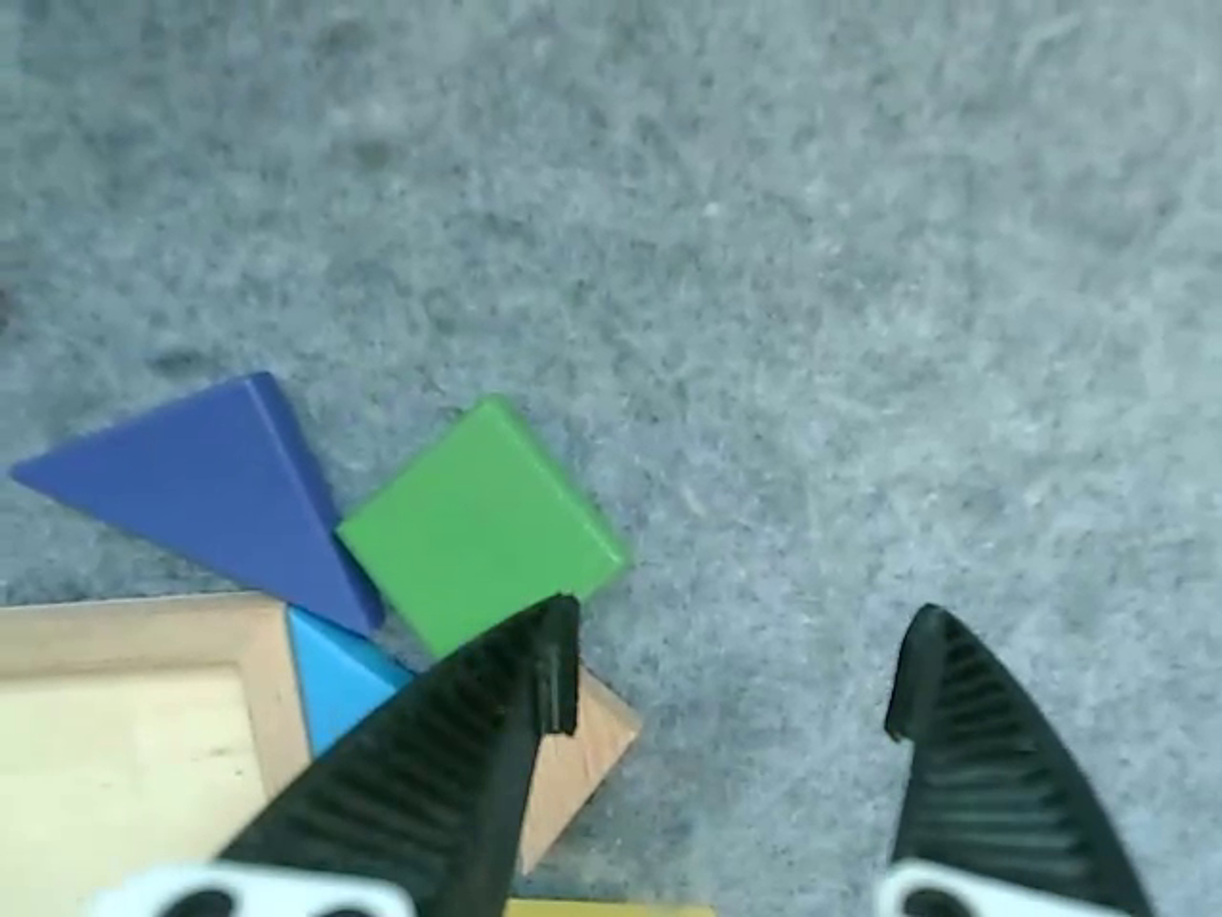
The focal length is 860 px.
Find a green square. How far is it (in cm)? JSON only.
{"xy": [476, 526], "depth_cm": 13.7}
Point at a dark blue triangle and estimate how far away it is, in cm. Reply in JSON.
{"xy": [199, 486], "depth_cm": 14.0}
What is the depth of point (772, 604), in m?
0.148
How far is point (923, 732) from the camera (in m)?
0.097
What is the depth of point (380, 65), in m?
0.134
